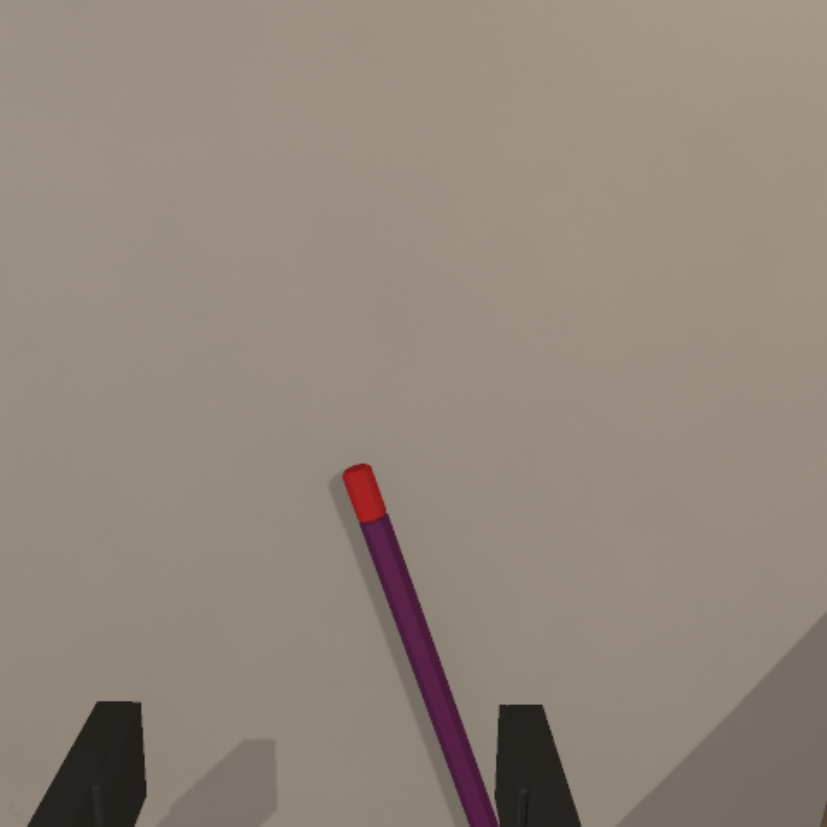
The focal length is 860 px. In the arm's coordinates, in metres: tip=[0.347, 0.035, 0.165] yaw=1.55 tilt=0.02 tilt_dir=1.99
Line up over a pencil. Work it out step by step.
Pencil: at (417, 643)
Spot straight below the gripper: (334, 576)
Gap right in the picture ≈ 0.022 m
Gap up in the picture ≈ -0.016 m
Picture right, in the arm's axes = (cos(yaw), sin(yaw)) = (cos(1.55), sin(1.55)) = (0.021, 1.000)
Picture up, in the arm's axes = (-sin(yaw), cos(yaw)) = (-1.000, 0.021)
Move = gap right × picture right + gap up × picture up = 0.022 × (0.021, 1.000) + (-0.016) × (-1.000, 0.021) = (0.016, 0.022) m
Goal = tip + move = (0.347, 0.035) + (0.016, 0.022) = (0.363, 0.057) m
Distance to move = √(0.016² + 0.022²) = 0.027 m
Lined up already (within 0.02 m)? 0.027 ≥ 0.02, so no
